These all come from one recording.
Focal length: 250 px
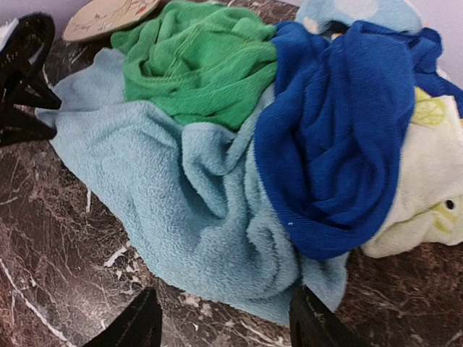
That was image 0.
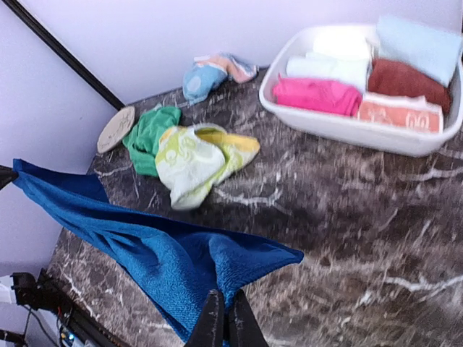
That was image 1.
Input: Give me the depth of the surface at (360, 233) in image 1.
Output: 30.9 cm.
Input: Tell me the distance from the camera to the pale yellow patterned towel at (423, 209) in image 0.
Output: 14.9 cm.
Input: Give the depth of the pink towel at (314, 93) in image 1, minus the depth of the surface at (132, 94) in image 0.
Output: 16.8 cm.
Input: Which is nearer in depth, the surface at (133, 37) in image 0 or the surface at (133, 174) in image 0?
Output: The surface at (133, 174) in image 0.
